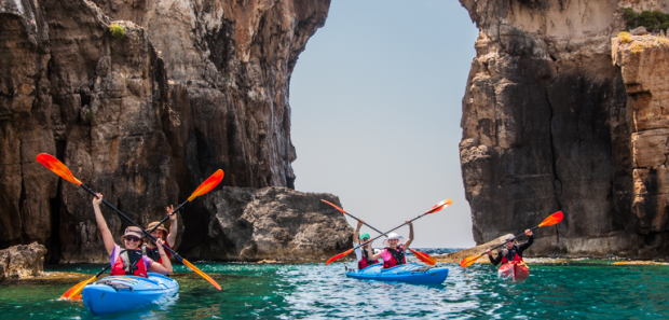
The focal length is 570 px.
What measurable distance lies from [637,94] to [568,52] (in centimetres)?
787

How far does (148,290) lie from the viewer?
8727mm

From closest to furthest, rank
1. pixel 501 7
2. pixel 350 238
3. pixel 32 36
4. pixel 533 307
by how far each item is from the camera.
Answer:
1. pixel 533 307
2. pixel 32 36
3. pixel 350 238
4. pixel 501 7

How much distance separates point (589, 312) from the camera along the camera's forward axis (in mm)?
8266

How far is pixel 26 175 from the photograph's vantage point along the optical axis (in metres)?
20.5

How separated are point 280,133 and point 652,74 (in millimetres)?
25370

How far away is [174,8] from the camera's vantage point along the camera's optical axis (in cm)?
3034

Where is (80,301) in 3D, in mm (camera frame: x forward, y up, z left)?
(9969, -2470, 4440)

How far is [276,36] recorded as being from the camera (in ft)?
127

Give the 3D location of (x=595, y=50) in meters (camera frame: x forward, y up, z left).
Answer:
(29.48, 5.69, -13.47)

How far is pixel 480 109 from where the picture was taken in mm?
30766

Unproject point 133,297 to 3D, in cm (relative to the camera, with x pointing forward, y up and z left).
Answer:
(839, -203, 296)

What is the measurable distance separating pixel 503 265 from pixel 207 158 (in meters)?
18.7

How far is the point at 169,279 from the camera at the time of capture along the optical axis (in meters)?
9.95

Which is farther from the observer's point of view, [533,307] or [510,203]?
[510,203]

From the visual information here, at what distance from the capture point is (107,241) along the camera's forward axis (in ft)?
27.7

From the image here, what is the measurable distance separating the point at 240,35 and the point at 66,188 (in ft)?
53.3

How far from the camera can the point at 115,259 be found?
345 inches

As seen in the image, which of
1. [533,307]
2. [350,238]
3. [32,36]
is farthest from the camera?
[350,238]

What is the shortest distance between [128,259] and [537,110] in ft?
85.7

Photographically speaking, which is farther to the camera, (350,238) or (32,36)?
(350,238)

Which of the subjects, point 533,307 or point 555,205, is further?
point 555,205

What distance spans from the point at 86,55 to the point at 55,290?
14387 mm
